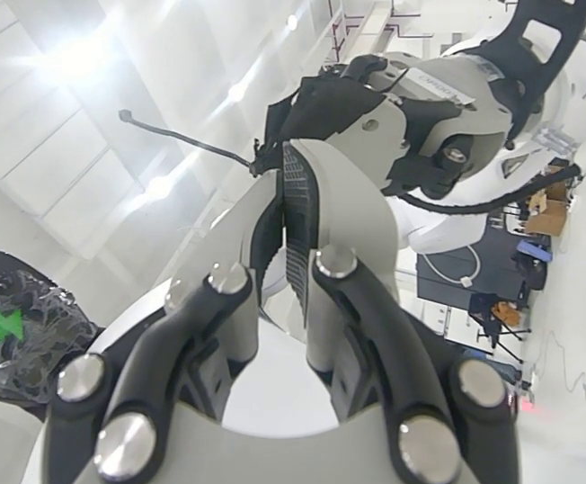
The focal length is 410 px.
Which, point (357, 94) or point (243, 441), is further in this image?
point (357, 94)

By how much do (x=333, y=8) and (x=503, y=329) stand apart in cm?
585.7

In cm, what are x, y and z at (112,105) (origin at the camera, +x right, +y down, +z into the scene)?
(-175.1, -133.2, 364.0)

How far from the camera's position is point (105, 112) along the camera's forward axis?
360.3 cm

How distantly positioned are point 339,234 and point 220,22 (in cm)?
538.4

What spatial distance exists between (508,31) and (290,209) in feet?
0.615

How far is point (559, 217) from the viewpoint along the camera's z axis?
3367 mm

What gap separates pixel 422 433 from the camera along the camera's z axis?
69mm

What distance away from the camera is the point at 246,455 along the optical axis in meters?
0.070

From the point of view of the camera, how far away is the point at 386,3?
6524 mm

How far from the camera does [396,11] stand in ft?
21.228

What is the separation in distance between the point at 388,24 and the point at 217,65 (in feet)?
11.666

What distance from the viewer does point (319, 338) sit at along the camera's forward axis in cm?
10.2

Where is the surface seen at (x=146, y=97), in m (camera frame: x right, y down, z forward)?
(-1.523, -1.505, 3.881)

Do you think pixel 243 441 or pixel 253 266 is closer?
pixel 243 441

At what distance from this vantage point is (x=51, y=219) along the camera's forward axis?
134.05 inches

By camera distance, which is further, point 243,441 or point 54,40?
point 54,40

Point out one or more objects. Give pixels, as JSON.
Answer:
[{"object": "zip tie", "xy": [186, 137]}]
